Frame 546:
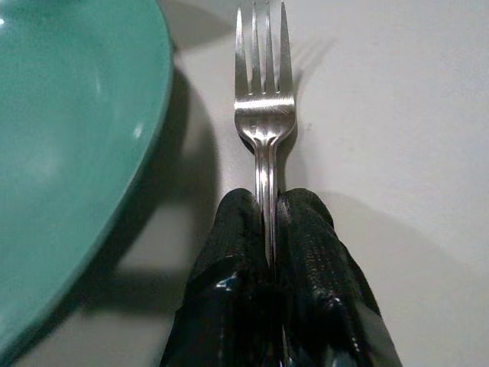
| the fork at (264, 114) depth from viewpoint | 11 cm. |
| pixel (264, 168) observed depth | 10 cm. |
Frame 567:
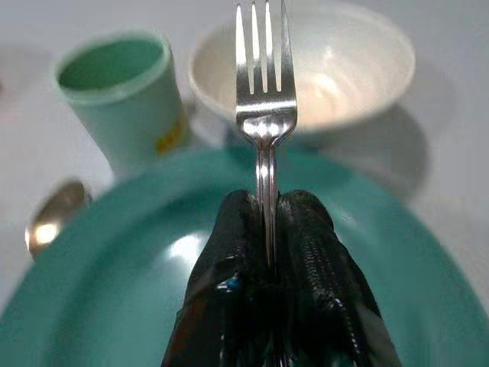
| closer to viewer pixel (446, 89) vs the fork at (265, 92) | The fork at (265, 92). |
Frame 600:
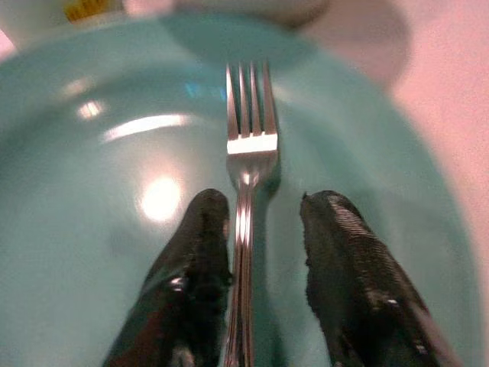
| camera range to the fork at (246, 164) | 14 cm. |
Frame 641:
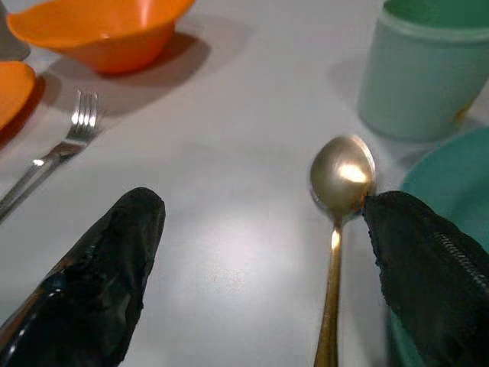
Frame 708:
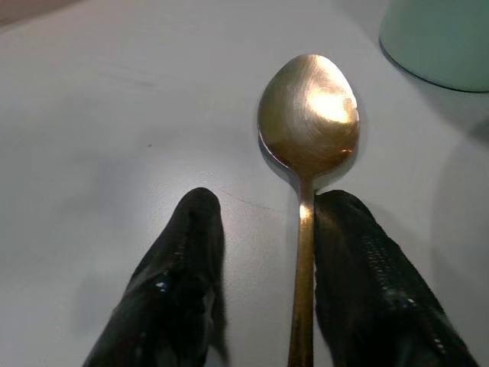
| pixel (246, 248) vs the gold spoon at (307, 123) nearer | Pixel (246, 248). |
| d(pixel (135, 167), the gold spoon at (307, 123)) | 7 cm. |
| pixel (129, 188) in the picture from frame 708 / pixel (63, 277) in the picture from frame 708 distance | 3 cm. |
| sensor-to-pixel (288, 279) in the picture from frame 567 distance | 7 cm. |
